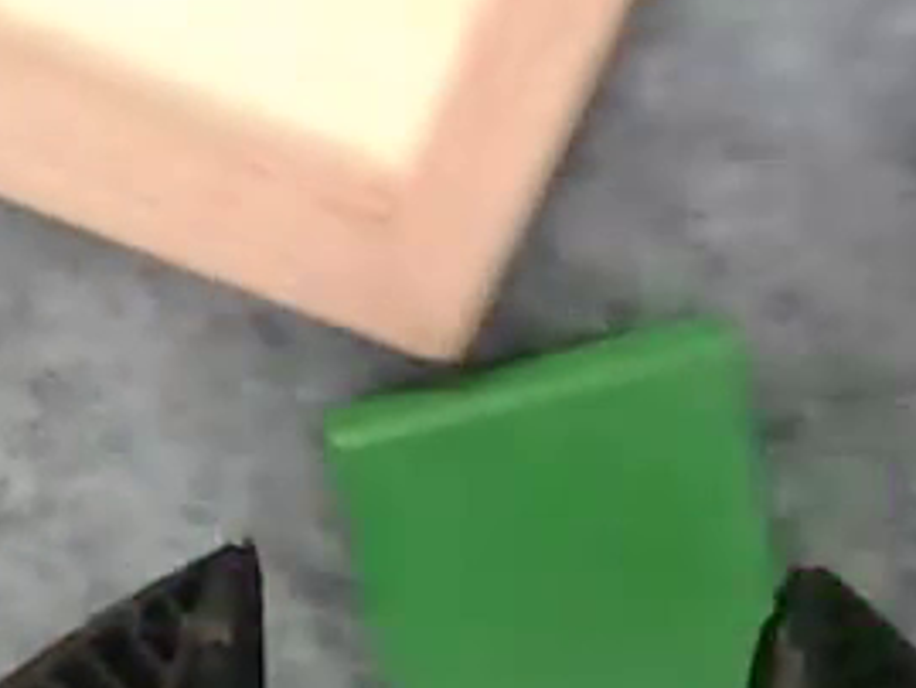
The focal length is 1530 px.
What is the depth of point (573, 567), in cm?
12.9
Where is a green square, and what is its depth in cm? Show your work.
Position in the image: (560, 543)
Endpoints: (363, 596), (766, 510)
Size in pixels = sqrt((766 - 363)**2 + (596 - 510)**2) = 412 px
Actual size ~ 3.4 cm
Distance = focal length * actual size / size in pixels = 1530 * 3.4 / 412 = 12.6 cm
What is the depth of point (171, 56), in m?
0.122
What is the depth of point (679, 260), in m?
0.133
